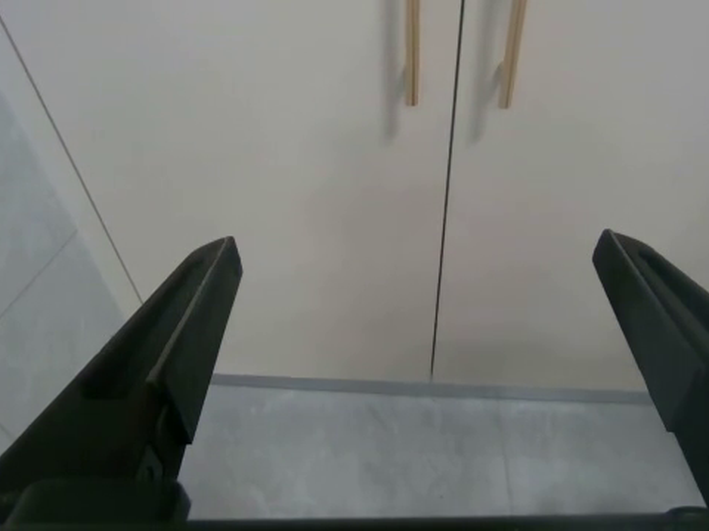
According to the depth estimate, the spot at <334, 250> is 52 cm from the camera.
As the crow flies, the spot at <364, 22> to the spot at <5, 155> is 35 cm.
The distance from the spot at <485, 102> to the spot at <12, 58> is 40 cm.
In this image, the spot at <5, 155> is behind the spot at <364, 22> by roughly 9 cm.
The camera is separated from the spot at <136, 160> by 47 cm.
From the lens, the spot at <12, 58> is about 42 cm away.
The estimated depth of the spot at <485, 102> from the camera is 39 cm.
